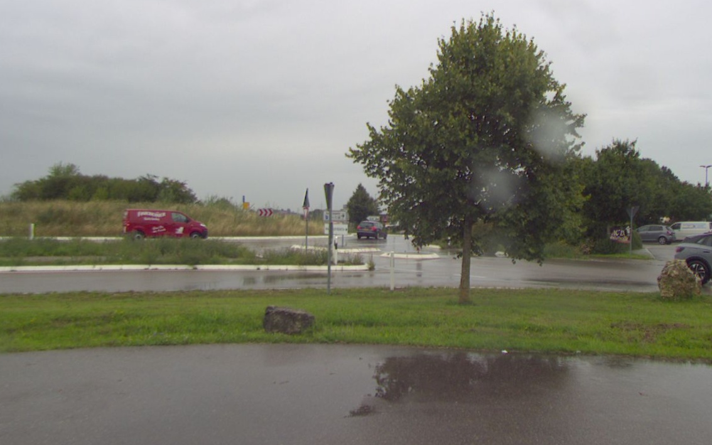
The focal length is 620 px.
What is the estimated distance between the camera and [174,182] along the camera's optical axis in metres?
59.8

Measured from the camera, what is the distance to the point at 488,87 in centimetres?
1132

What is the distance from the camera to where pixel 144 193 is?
5828 centimetres

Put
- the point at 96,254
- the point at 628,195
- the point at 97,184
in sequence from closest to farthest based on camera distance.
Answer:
the point at 96,254, the point at 628,195, the point at 97,184

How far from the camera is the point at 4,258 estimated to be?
24038 millimetres

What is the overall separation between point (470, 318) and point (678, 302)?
318 inches

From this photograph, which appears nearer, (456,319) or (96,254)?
(456,319)

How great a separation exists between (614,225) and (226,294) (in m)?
26.2

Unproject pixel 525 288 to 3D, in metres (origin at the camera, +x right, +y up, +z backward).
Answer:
(4.69, -1.74, -17.00)

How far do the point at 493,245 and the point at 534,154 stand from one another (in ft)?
10.2

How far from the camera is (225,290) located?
18.2 metres

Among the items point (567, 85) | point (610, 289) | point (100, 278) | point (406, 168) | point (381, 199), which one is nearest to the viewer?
point (406, 168)

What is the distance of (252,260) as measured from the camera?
25.1m

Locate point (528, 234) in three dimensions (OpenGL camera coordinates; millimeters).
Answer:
(3864, -255, -13795)

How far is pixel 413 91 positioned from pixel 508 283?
9134 millimetres

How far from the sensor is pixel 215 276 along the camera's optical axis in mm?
22071

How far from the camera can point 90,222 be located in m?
41.7

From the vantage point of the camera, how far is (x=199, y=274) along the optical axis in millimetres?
22410

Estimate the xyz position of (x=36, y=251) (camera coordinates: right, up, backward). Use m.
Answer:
(-13.79, -1.21, -27.45)

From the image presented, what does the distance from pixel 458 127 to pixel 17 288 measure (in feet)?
48.7

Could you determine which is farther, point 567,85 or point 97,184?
point 97,184

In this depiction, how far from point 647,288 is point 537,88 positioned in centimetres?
882

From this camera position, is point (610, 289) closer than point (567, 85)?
No
